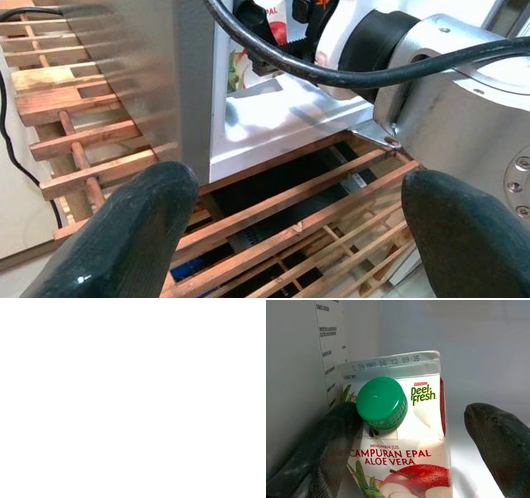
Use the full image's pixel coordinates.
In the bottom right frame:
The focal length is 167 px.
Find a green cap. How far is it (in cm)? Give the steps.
Location: (381, 403)
Edges: (370, 380), (393, 427)
Size in the image = sqrt((393 - 370)**2 + (427 - 380)**2) = 52 px
Physical size ~ 2.8 cm
Depth = focal length * physical size / size in the image = 167 * 2.8 / 52 = 9.0 cm
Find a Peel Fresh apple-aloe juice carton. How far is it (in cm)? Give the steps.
Location: (402, 436)
Edges: (357, 430), (445, 424)
Size in the image = sqrt((445 - 357)**2 + (430 - 424)**2) = 88 px
Physical size ~ 4.9 cm
Depth = focal length * physical size / size in the image = 167 * 4.9 / 88 = 9.3 cm
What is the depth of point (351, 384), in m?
0.105
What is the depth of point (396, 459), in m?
0.092
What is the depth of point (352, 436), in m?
0.089
